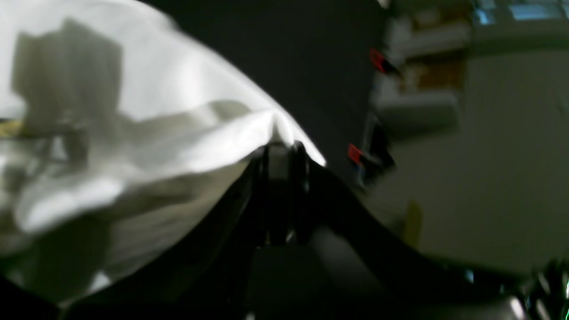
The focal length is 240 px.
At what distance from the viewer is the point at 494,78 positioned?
1645mm

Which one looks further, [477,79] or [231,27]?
[477,79]

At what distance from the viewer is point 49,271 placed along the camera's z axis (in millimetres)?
148

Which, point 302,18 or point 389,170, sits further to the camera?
point 389,170

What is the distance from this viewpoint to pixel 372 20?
602mm

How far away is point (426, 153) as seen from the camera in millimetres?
1831

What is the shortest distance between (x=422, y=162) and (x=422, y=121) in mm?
308

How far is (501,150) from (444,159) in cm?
31.7

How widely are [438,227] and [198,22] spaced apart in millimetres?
1911

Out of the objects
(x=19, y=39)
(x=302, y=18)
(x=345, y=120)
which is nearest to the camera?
(x=19, y=39)

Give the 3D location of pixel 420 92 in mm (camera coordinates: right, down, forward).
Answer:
(916, -462, 1643)

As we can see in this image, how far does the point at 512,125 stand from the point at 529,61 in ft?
1.415

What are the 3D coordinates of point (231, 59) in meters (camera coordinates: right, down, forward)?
(-0.059, -0.112, 0.270)

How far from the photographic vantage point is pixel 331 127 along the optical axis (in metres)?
0.476

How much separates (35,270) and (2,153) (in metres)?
0.072

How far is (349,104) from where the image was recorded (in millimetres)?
529

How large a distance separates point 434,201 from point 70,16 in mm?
1997

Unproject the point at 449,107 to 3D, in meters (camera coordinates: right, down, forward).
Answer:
(1.080, -0.350, 1.599)

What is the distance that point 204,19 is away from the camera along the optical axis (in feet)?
0.773

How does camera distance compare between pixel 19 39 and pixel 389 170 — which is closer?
pixel 19 39

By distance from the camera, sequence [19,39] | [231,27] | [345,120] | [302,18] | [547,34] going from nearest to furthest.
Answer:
[19,39]
[231,27]
[302,18]
[345,120]
[547,34]

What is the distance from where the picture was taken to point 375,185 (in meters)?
1.991

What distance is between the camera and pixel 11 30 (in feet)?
0.454
